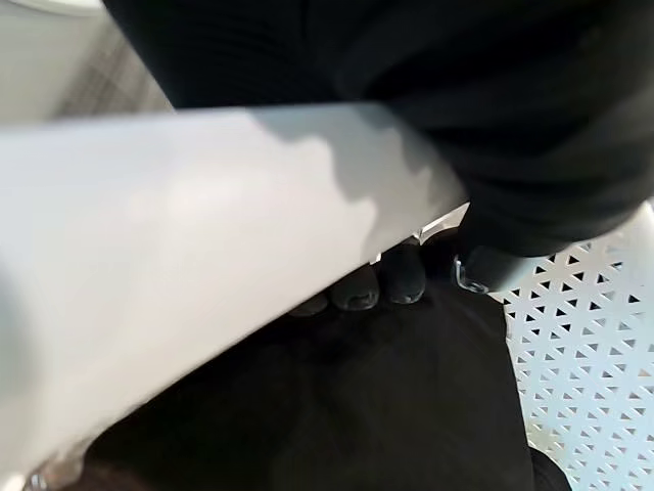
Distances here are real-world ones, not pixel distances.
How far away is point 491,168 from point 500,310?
0.159 m

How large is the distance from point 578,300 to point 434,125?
0.588 feet

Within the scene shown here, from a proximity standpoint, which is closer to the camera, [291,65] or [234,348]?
[291,65]

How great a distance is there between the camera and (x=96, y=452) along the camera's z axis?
8.7cm

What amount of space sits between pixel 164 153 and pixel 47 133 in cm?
1.4

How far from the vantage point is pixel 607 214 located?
0.228 ft

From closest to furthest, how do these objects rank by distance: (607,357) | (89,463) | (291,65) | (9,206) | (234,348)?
(9,206)
(291,65)
(89,463)
(234,348)
(607,357)

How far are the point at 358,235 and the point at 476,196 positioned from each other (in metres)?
0.027

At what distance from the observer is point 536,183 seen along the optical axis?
0.060 metres

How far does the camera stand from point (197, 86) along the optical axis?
0.202 ft

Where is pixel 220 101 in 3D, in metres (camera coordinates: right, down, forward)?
(-0.023, -0.033, 0.066)

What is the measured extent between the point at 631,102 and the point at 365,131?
0.043 meters

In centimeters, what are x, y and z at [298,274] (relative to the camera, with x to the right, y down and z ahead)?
(-0.8, 0.2, 6.8)

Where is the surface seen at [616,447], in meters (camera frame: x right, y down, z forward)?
(0.182, 0.118, 0.204)

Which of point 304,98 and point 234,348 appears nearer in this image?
point 304,98

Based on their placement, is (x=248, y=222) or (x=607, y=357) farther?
(x=607, y=357)

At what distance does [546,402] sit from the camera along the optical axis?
22.1 centimetres

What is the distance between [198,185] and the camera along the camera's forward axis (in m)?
0.052

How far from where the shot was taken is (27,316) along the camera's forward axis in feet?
0.136

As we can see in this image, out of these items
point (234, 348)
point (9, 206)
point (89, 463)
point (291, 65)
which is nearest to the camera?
point (9, 206)

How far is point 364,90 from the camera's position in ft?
0.204

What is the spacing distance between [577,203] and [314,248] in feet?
0.177

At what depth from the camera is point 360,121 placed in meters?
0.065
